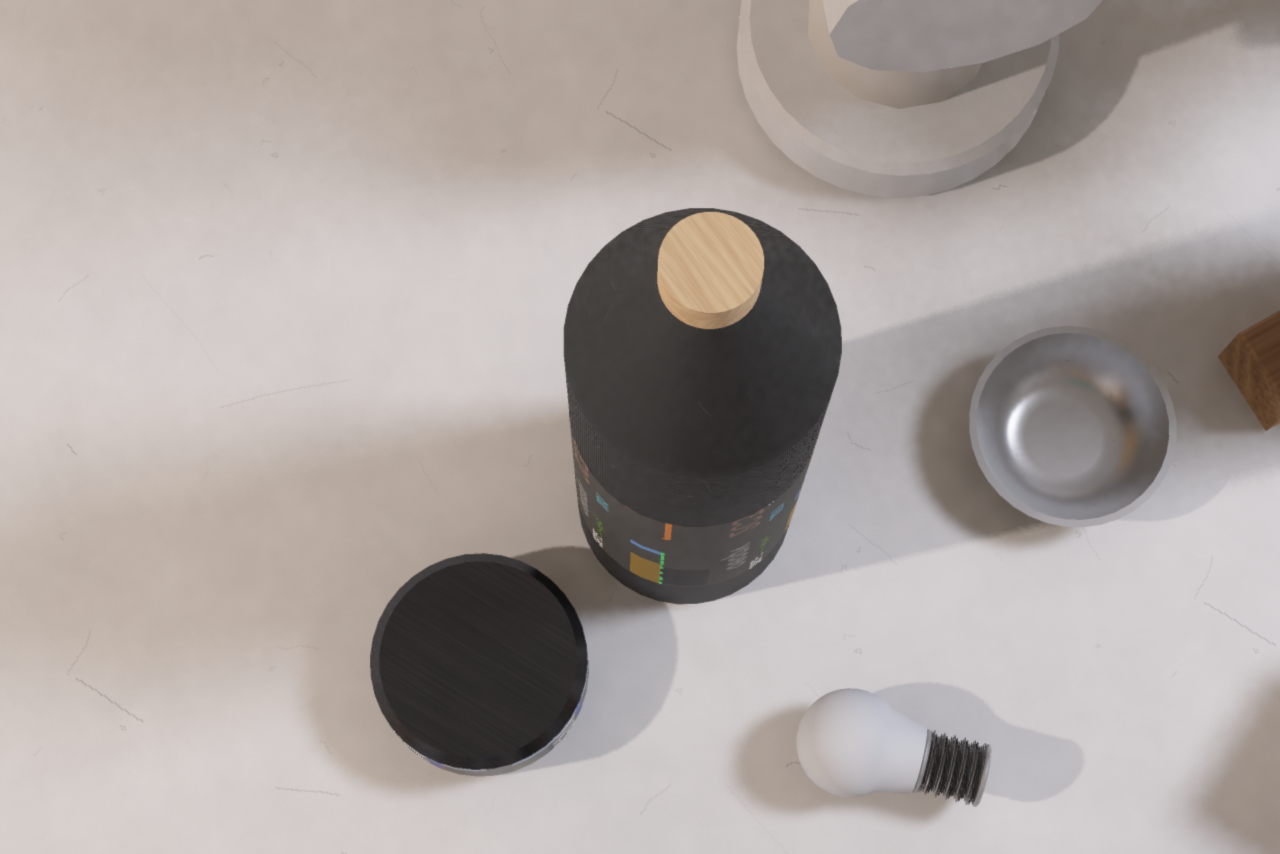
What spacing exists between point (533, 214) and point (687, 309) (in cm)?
34.3

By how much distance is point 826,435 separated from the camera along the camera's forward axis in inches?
38.32

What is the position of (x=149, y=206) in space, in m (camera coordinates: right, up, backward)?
(-0.208, 0.093, -0.996)

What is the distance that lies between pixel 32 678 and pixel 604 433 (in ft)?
1.09

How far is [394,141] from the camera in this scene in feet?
3.29

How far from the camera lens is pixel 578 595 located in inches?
37.65

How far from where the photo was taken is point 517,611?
3.015ft

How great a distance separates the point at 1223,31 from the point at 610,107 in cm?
26.7

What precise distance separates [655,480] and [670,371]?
6.0 centimetres

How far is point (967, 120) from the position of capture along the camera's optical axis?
970 millimetres

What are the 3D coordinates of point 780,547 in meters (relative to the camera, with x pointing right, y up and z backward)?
(0.057, -0.049, -0.962)

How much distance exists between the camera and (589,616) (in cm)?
95.4

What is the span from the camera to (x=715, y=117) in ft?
3.31

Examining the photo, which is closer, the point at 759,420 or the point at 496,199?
the point at 759,420

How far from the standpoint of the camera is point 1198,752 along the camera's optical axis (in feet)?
3.09

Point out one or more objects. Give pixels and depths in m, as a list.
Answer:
- bowl (1072, 426): 0.971 m
- can (480, 664): 0.914 m

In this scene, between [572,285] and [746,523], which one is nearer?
[746,523]

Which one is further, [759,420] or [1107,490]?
[1107,490]
